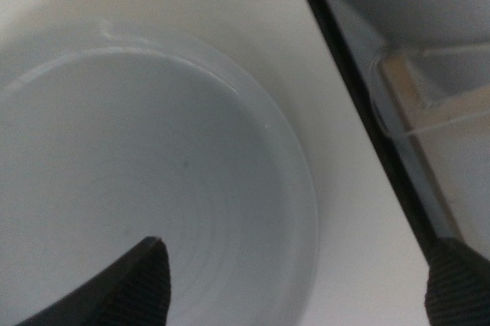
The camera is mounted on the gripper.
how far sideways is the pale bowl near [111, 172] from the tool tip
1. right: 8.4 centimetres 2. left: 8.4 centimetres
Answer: 2
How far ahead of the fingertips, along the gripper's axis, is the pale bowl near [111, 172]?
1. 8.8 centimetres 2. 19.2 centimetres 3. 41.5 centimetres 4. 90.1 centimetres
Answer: 1
